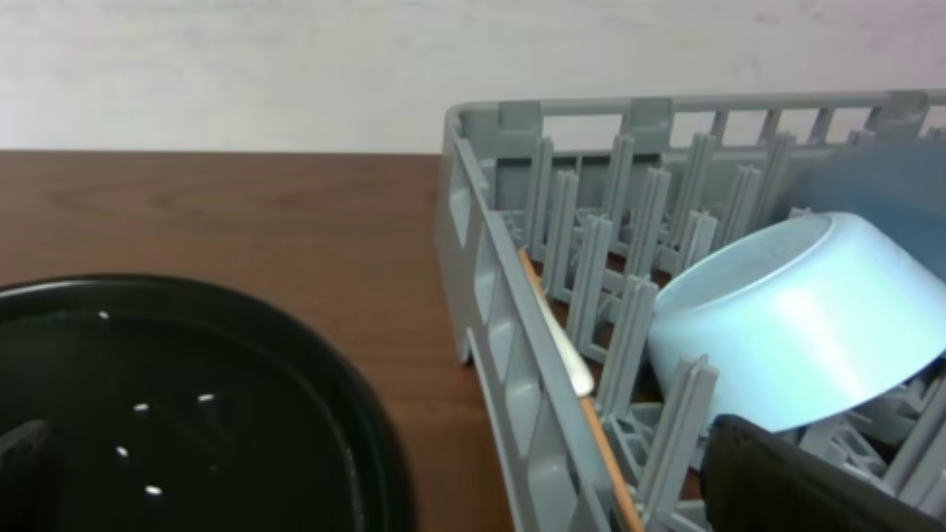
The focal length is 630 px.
Say whether the white bowl located at (811, 310) is less than 9 centimetres from the pincer tips. Write 1 for yes and 0 for no. 0
